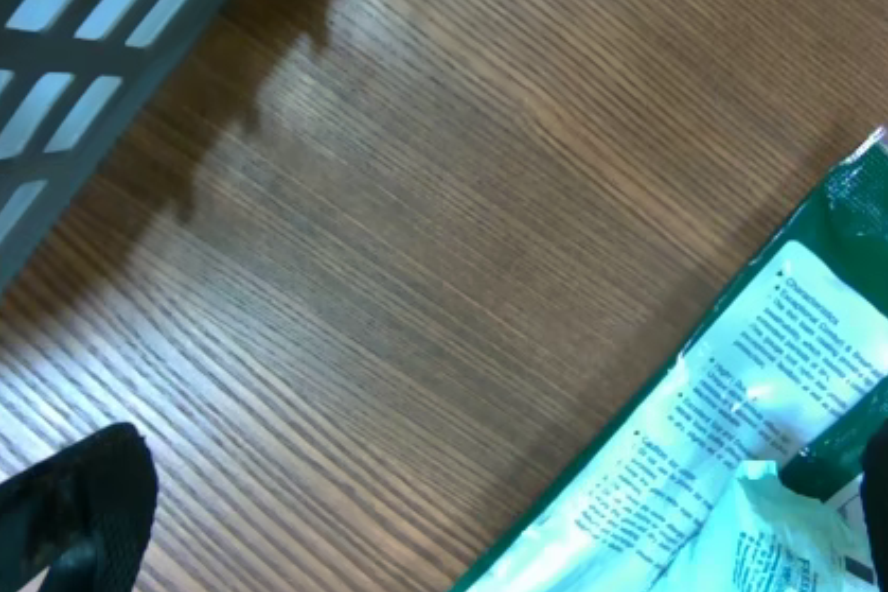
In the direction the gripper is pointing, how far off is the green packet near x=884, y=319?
Around 11.4 centimetres.

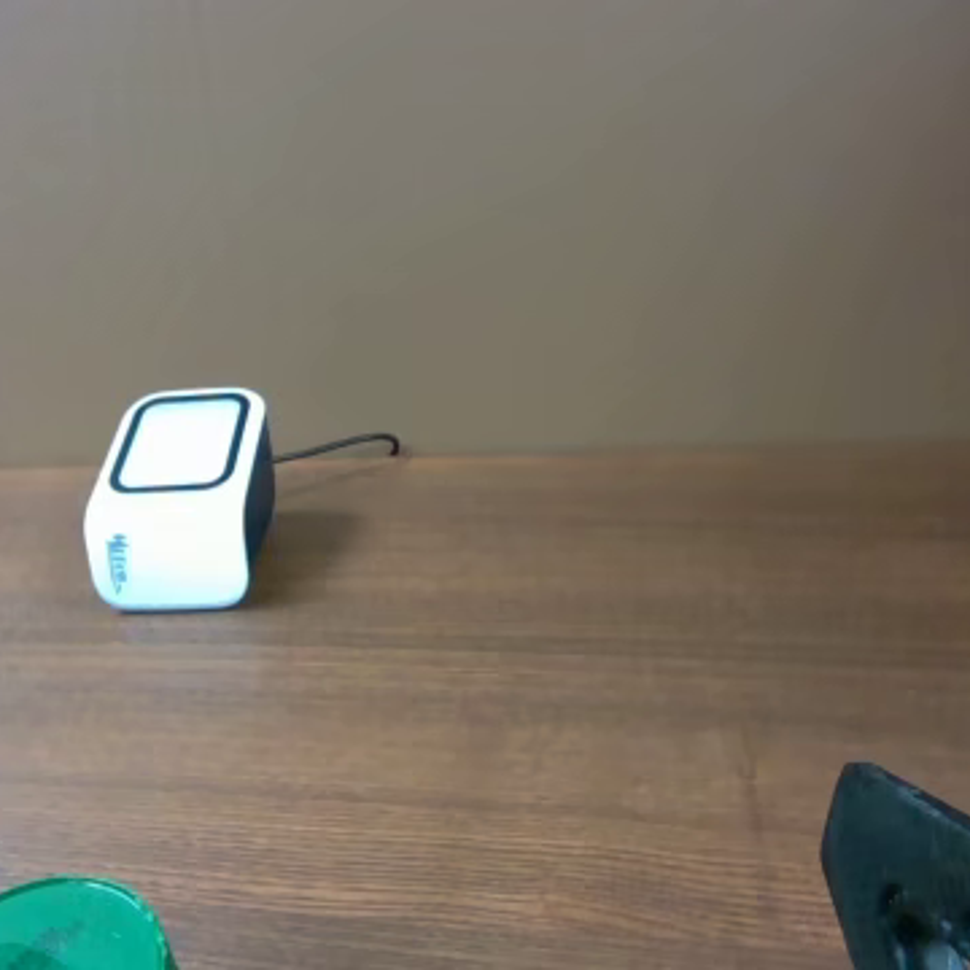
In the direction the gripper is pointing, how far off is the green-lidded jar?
Around 7.3 centimetres.

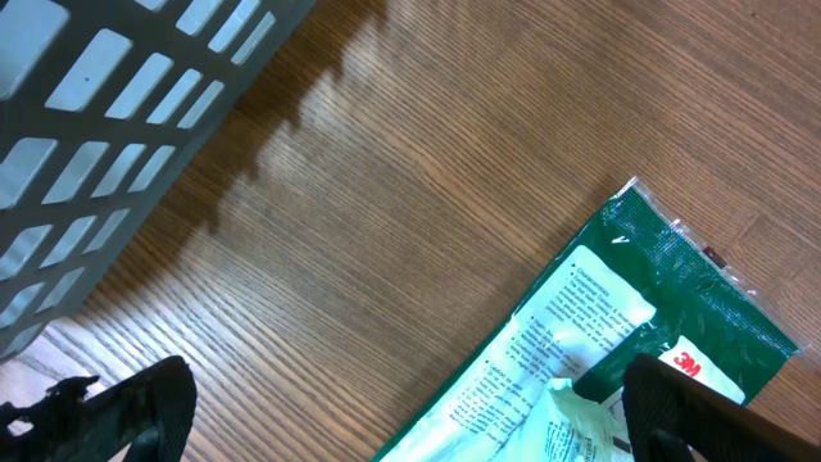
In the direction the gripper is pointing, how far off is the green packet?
Around 11.4 centimetres.

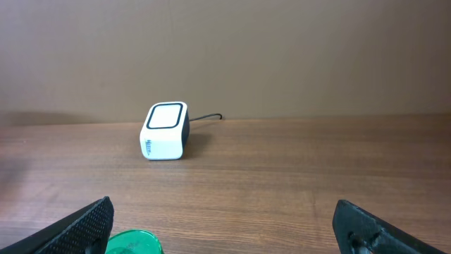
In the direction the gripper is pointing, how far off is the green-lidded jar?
Around 7.3 centimetres.

